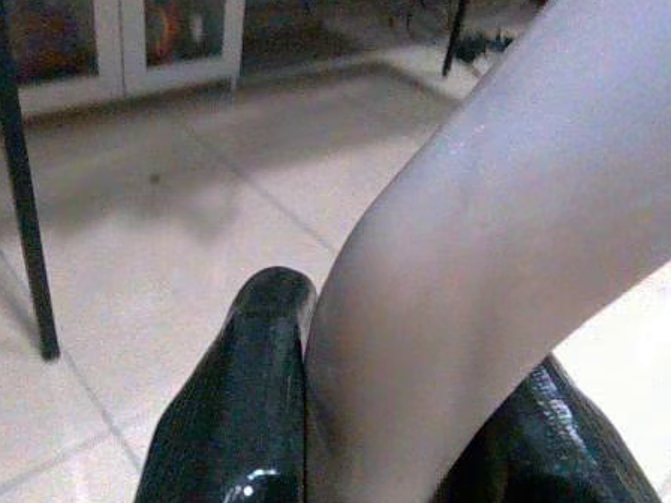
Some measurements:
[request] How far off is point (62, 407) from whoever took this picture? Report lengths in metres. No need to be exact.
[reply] 0.80 metres.
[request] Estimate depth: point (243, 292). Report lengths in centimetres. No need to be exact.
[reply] 8 centimetres.
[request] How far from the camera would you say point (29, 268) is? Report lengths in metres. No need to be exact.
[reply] 0.76 metres.
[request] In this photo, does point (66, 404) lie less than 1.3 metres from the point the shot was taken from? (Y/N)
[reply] Y.
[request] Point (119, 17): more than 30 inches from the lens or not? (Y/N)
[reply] Y.
